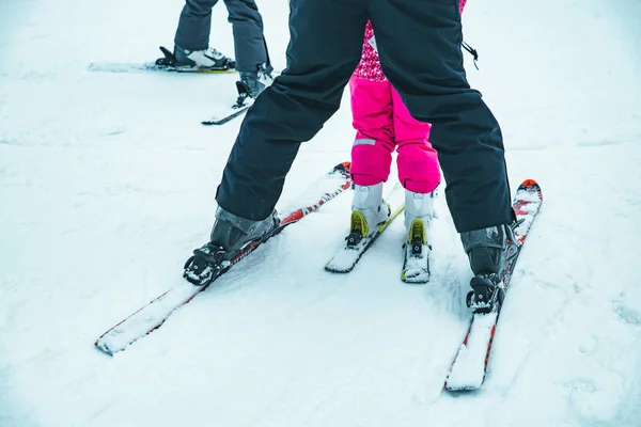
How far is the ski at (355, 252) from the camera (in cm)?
197.1
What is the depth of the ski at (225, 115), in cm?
365.0
